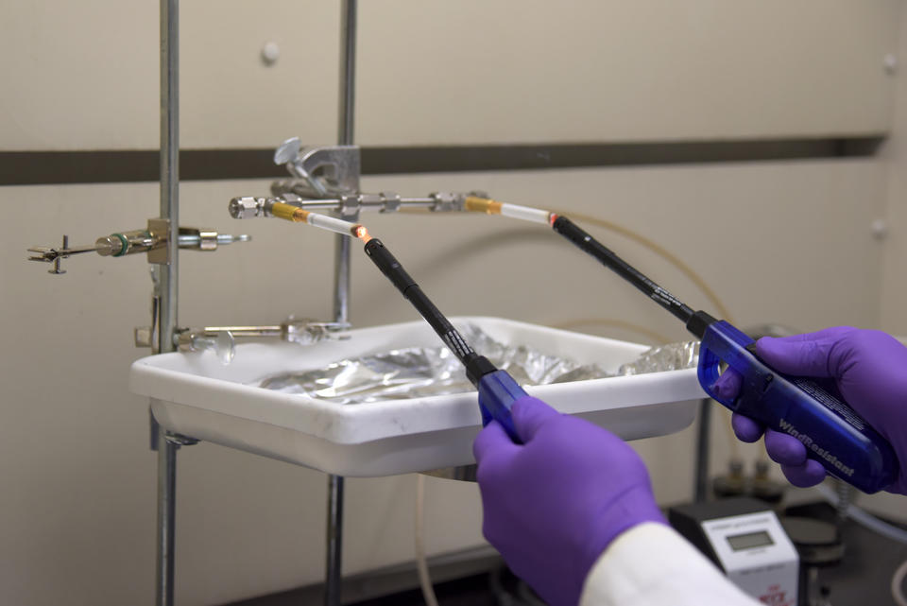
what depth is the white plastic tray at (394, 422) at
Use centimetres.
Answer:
Roughly 95.0cm from the viewpoint.
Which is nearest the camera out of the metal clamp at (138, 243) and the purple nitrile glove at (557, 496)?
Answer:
It looks like the purple nitrile glove is nearer.
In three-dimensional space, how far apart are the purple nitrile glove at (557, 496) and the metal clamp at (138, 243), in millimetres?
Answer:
Looks like 392mm.
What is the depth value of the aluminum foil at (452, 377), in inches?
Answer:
Maybe 48.4in.
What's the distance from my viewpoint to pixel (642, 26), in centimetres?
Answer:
154.6cm or so.
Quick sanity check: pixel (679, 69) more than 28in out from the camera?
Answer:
yes
